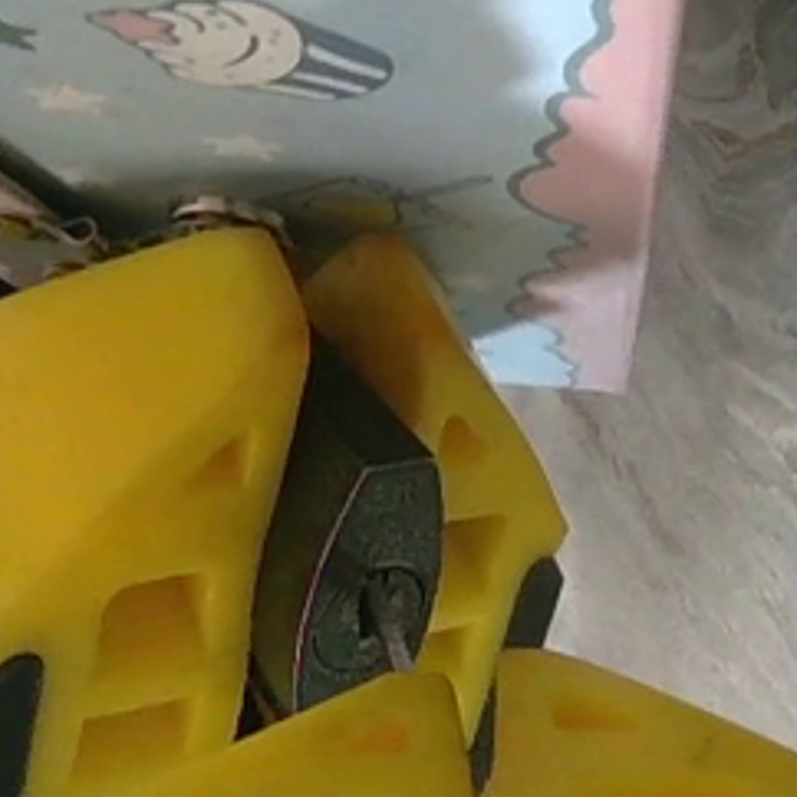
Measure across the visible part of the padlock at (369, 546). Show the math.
True size ≈ 1.5 cm
Edges: (271, 522), (440, 564)
Size in the image = √((440 - 271)² + (564 - 522)²) = 174 px
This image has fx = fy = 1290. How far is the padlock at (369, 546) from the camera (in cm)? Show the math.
Distance = focal length · true size / size in the image = 1290 · 1.5 / 174 = 11.1 cm
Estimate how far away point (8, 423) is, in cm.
10.9
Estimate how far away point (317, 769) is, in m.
0.074
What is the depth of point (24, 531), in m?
0.104
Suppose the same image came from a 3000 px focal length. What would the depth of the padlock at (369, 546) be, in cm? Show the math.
Distance = focal length · true size / size in the image = 3000 · 1.5 / 174 = 25.9 cm
